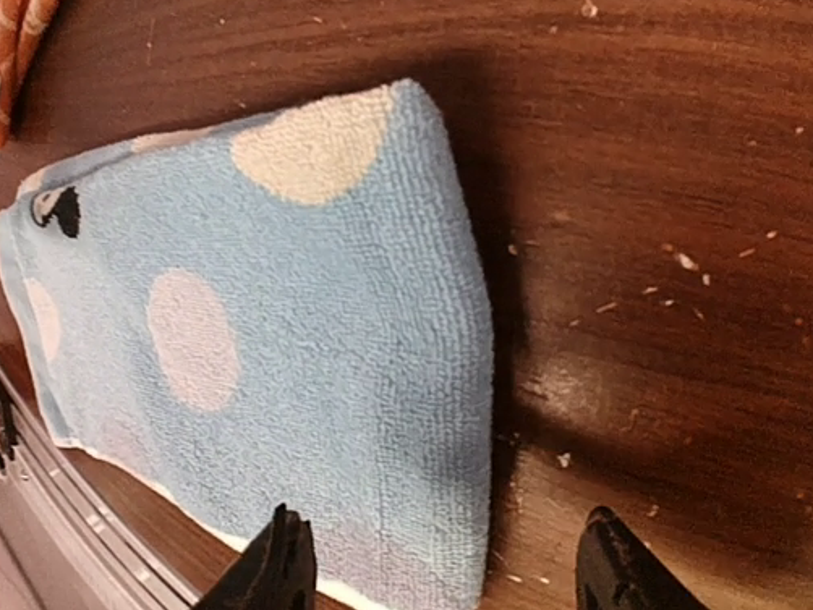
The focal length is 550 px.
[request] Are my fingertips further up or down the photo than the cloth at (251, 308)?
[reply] Down
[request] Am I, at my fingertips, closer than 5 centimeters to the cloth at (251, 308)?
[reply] No
